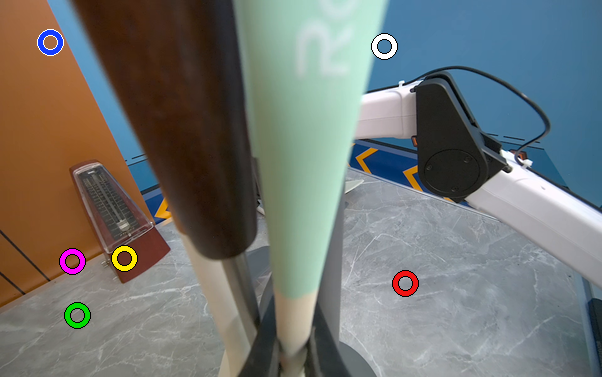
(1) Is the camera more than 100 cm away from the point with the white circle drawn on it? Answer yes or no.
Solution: No.
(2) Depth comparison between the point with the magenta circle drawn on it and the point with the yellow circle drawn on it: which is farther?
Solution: point with the magenta circle drawn on it
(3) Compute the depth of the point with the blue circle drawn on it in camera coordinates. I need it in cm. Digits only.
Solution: 33.6
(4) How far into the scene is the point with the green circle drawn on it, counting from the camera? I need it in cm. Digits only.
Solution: 34.3
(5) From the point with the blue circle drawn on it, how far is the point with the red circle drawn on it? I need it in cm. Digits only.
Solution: 68.8
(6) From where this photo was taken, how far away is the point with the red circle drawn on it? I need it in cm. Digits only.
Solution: 35.9
